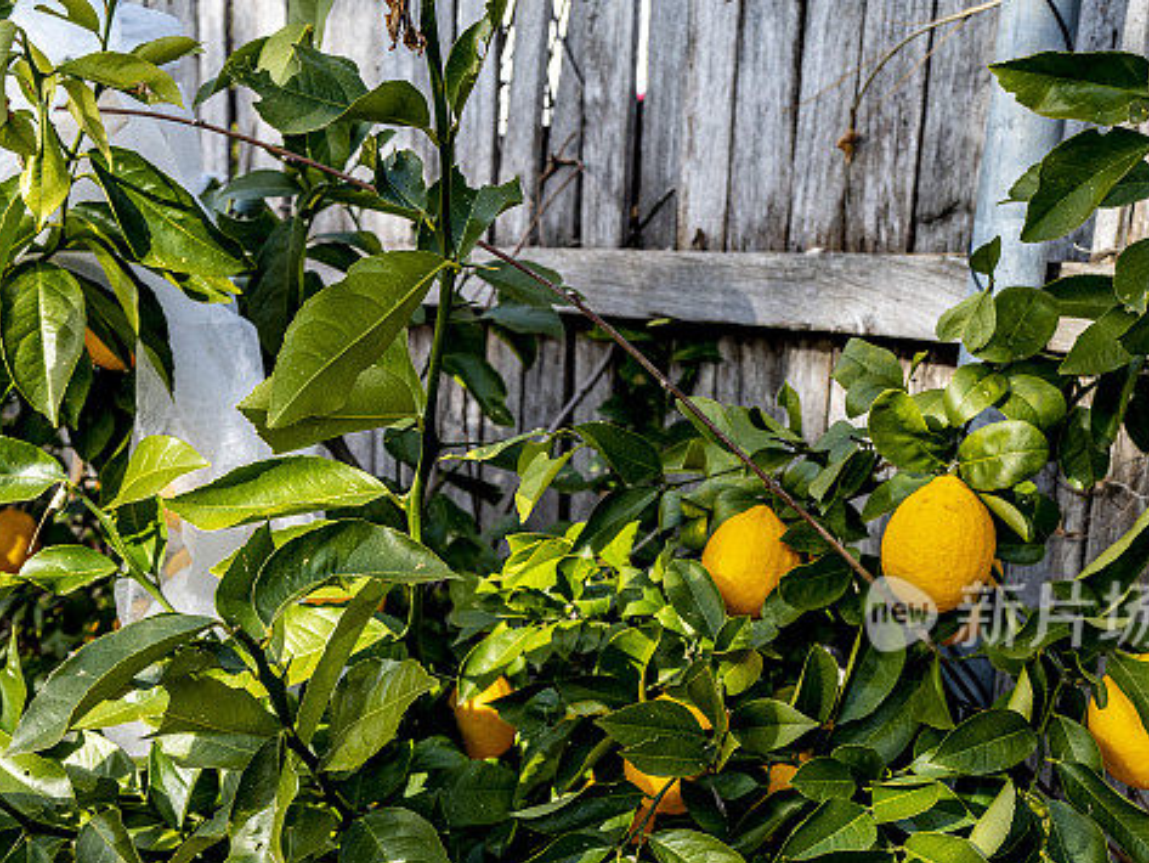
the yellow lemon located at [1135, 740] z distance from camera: 41.0 inches
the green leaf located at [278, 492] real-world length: 4.3 inches
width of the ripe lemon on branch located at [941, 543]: 2.5 inches
